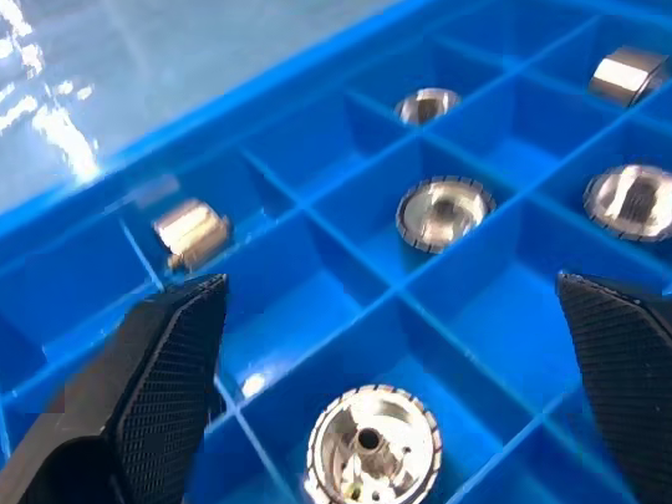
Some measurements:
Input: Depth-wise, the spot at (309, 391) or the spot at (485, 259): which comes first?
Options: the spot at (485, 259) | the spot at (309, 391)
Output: the spot at (309, 391)
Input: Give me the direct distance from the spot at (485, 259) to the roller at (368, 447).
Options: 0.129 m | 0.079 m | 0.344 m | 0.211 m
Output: 0.079 m
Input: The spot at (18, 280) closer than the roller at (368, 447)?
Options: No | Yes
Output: No
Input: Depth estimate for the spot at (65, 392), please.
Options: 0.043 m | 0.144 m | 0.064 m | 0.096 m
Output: 0.064 m
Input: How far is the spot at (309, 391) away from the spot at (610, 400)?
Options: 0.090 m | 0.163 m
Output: 0.090 m
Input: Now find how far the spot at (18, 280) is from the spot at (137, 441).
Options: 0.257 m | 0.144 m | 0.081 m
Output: 0.144 m
